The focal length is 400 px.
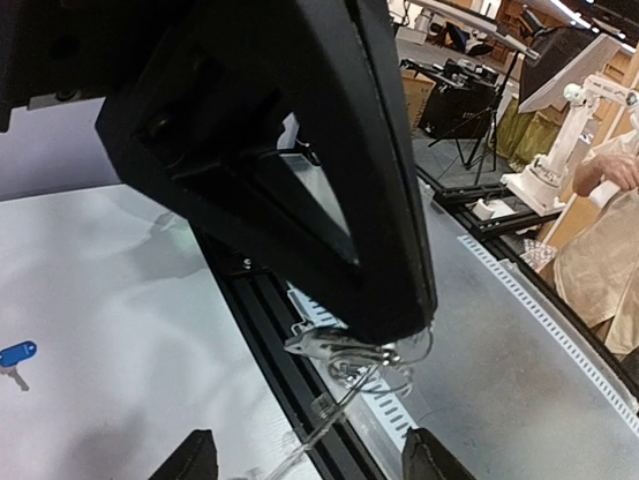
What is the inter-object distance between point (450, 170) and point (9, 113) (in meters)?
3.119

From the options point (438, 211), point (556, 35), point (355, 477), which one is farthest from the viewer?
point (556, 35)

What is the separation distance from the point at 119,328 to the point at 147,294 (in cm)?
5.9

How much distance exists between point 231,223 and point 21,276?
0.479 m

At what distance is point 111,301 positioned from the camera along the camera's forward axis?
42.1 centimetres

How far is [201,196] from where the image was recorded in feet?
0.277

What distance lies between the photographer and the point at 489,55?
425.9 cm

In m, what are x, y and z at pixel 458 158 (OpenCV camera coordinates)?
(1.179, -0.683, 3.177)

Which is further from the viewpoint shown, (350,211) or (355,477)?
(355,477)

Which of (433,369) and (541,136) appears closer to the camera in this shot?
(433,369)

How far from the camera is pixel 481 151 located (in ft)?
10.887

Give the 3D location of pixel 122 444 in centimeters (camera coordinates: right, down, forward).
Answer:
(-18.0, 19.1, 30.2)

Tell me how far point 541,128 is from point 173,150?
380.3 centimetres

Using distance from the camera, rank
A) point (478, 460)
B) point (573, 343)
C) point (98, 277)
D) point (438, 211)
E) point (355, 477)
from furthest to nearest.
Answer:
point (438, 211), point (573, 343), point (98, 277), point (478, 460), point (355, 477)

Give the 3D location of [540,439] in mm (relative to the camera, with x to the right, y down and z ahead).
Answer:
(288, 254, 414)

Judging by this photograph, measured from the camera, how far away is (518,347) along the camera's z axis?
0.534 m

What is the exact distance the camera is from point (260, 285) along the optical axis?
1.668 feet

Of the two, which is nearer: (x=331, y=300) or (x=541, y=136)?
(x=331, y=300)

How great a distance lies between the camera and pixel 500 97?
3229 millimetres

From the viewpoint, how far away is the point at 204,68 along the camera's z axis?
72 mm

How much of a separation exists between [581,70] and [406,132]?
9.025 feet

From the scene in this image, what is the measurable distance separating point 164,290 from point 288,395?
0.199 meters

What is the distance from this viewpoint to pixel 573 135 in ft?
2.603
